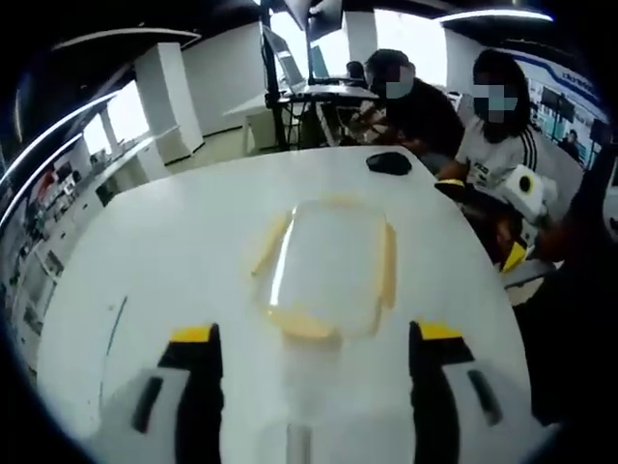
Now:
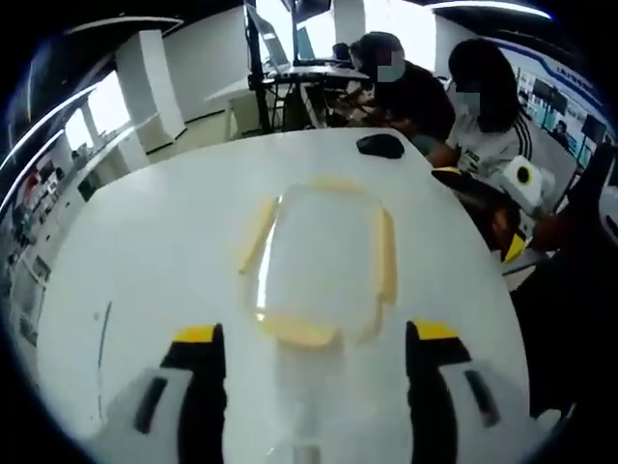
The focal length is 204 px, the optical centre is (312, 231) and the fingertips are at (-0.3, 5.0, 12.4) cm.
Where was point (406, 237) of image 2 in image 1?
[408, 249]
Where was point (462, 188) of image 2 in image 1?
[464, 200]
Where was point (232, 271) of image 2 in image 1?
[244, 273]
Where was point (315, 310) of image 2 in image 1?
[319, 308]
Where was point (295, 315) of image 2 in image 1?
[301, 311]
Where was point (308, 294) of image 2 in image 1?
[314, 294]
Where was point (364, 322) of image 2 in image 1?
[362, 322]
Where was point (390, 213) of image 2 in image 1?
[394, 227]
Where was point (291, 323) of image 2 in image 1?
[296, 317]
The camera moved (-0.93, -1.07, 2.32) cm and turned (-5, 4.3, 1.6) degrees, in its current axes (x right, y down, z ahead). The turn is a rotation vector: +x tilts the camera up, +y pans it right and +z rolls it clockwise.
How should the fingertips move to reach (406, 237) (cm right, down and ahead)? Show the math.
Same point in image 1: (408, 249)
Lens distortion: small
With the camera's turn undone = (408, 249) rotated by (5, -4.3, -1.6) degrees = (390, 228)
Shift in x = 390 - 406 = -16 px
Pixels from centre = 390 - 312 = 78 px
Depth = (focal length · move right - pixels from centre · move ahead) / shift = (204 · (-0.93) - 78 · 2.32) / (-16) = (-189.72 - 180.96) / (-16) = -370.68 / (-16) = 23.2 cm
Right of the camera ≈ 11.5 cm
Down from the camera ≈ 0.7 cm
Offset = (right, down, depth) - fingertips = (11.5, 0.7, 23.2) - (-0.3, 5.0, 12.4) = (11.8, -4.3, 10.8) cm
Between the fingers? no
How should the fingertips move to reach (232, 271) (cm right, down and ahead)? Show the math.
Same point in image 1: (244, 273)
Lens distortion: small
With the camera's turn undone = (244, 273) rotated by (5, -4.3, -1.6) degrees = (229, 258)
Shift in y = 258 - 271 = -13 px
Pixels from centre = 258 - 231 = 27 px
Depth = (focal length · move down - pixels from centre · move ahead) / shift = (204 · (-1.07) - 27 · 2.32) / (-13) = (-218.28 - 62.64) / (-13) = -280.92 / (-13) = 21.6 cm
Right of the camera ≈ -9.1 cm
Down from the camera ≈ 4.4 cm
Offset = (right, down, depth) - fingertips = (-9.1, 4.4, 21.6) - (-0.3, 5.0, 12.4) = (-8.8, -0.6, 9.2) cm
Between the fingers? no
